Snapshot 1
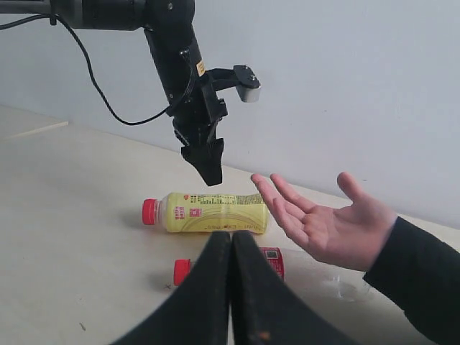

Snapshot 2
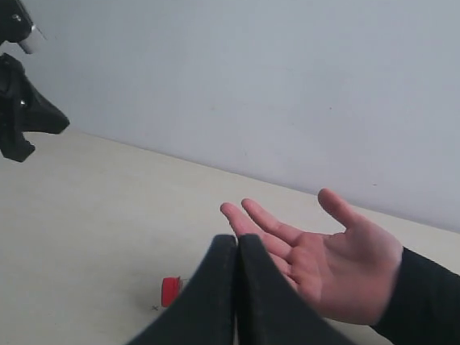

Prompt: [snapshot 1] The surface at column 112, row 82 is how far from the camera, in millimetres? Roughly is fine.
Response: Close to 899 mm.

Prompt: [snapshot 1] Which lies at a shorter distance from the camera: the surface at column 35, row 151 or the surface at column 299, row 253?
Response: The surface at column 299, row 253 sits closer.

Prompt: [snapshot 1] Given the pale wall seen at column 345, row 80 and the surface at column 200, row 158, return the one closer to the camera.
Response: The surface at column 200, row 158 is nearer.

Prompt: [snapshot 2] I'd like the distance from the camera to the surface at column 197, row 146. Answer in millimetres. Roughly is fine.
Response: 805 mm, roughly.

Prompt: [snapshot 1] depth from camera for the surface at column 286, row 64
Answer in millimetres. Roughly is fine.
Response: About 669 mm from the camera.

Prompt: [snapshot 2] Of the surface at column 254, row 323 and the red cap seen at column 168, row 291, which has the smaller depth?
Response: The surface at column 254, row 323, by the look of it.

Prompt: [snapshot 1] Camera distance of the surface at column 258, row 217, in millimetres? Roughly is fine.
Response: 534 mm.

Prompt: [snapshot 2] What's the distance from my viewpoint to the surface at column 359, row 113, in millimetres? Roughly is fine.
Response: The camera is 654 mm from the surface at column 359, row 113.

